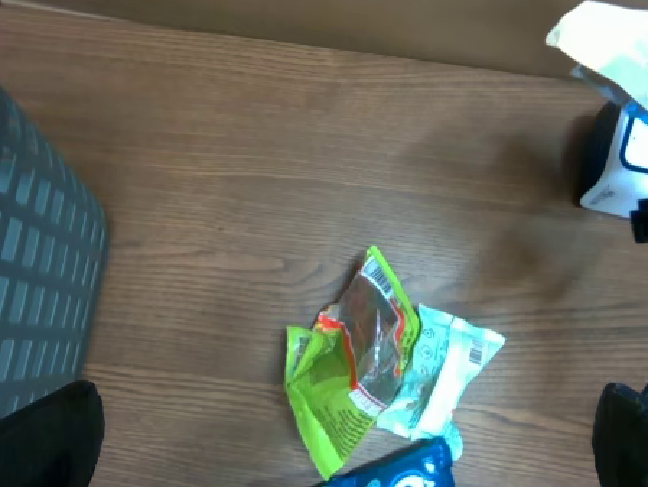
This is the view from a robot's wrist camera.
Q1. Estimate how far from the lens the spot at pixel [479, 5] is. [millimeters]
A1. From where the picture was taken, the spot at pixel [479, 5] is about 466mm away.

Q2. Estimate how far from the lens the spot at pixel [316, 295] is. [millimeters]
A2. From where the picture was taken, the spot at pixel [316, 295] is about 477mm away.

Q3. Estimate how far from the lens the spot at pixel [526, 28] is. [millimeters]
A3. From where the picture was taken, the spot at pixel [526, 28] is about 482mm away.

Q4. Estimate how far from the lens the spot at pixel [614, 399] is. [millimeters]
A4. From where the picture was taken, the spot at pixel [614, 399] is about 82mm away.

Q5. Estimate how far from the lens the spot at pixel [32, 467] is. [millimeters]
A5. From where the picture was taken, the spot at pixel [32, 467] is about 73mm away.

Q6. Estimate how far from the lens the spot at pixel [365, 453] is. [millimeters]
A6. From where the picture was taken, the spot at pixel [365, 453] is about 442mm away.

